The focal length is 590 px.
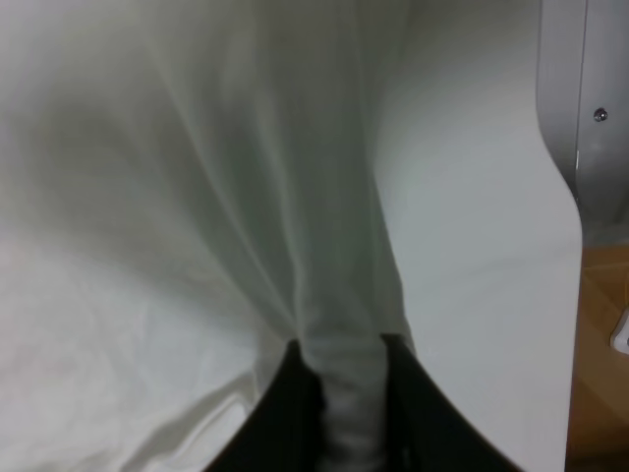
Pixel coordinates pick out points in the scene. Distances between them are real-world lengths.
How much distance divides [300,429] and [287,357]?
1.00 inches

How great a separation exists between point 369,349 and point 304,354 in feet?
0.041

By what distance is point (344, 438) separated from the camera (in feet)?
0.340

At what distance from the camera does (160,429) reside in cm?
22.9

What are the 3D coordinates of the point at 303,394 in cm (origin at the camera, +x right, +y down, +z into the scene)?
(-0.3, 2.5, 9.8)

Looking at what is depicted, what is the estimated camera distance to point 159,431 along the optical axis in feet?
0.750

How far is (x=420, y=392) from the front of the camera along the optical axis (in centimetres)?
9.8

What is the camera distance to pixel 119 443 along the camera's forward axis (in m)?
0.226

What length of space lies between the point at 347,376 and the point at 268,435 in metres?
0.021

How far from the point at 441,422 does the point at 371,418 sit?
0.71 inches

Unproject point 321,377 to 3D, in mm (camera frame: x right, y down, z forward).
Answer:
(0, 24, 103)

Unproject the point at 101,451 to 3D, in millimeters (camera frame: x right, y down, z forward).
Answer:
(-82, 79, 225)

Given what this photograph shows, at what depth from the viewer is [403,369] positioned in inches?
4.18

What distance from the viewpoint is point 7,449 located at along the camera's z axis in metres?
0.214

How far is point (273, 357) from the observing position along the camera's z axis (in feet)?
0.742

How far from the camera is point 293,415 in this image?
0.092m

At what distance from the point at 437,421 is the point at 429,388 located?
1.1cm
